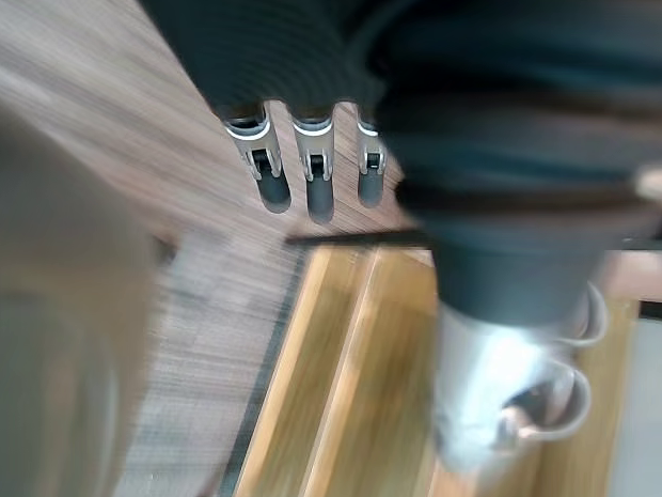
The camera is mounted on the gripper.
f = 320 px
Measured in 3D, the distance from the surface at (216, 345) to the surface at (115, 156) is 35.3 centimeters.
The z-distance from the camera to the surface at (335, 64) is 6.0 centimeters.
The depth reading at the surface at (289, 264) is 67.6 centimeters.
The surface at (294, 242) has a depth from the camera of 68.0 centimeters.
